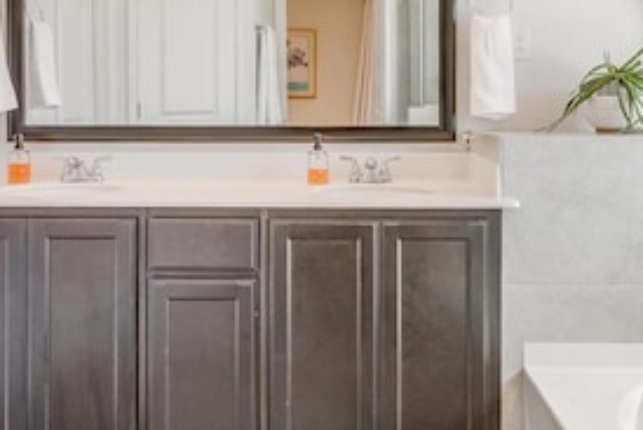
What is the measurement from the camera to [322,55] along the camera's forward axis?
255 centimetres

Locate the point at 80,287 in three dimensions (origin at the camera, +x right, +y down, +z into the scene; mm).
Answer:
(-687, 199, 2228)

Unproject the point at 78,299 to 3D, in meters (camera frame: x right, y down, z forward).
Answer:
(-0.69, 0.23, 2.23)

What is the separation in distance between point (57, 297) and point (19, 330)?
0.14 m

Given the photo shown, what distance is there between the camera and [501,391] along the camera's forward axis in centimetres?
226

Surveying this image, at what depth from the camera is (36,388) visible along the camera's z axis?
2268 millimetres

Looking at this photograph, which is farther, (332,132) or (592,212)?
(332,132)

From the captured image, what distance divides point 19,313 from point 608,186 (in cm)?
172

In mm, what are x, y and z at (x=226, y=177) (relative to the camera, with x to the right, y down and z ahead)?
(-333, -139, 2678)

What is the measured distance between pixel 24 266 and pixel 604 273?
1.66m

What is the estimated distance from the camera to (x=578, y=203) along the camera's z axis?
2202mm

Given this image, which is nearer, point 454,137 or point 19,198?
point 19,198

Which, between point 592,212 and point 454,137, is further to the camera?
point 454,137

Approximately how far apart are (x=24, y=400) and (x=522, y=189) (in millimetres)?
1548

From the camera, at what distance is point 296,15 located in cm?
252

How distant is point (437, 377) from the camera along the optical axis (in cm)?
224

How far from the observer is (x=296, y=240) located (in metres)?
2.20

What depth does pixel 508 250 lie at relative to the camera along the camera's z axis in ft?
7.27

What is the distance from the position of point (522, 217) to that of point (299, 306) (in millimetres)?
688

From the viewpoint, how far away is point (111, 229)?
2.20 meters

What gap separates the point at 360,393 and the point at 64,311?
0.87 m
